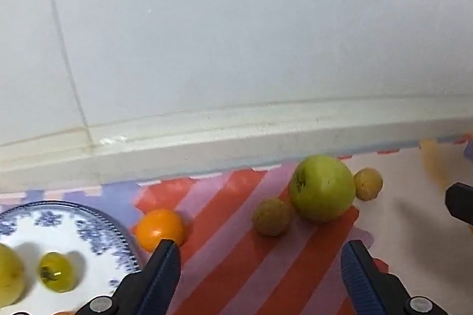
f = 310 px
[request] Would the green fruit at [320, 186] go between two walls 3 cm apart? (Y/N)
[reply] N.
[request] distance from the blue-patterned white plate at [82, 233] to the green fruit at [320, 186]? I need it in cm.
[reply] approx 18.5 cm
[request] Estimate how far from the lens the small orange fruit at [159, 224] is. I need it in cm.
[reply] Somewhere near 20.0 cm.
